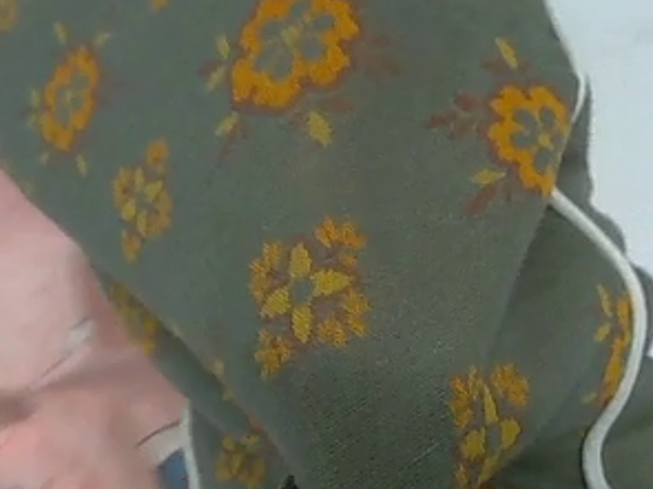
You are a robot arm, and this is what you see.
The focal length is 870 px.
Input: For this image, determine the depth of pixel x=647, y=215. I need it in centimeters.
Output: roughly 36.1 centimeters
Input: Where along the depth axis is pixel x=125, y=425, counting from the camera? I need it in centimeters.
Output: roughly 36.6 centimeters
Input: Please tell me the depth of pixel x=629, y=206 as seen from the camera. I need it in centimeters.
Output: roughly 36.4 centimeters
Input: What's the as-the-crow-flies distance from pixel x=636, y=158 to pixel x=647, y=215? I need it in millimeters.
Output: roughly 26 millimeters
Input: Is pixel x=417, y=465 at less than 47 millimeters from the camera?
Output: no
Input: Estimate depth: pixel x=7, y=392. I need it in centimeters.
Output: roughly 38.0 centimeters
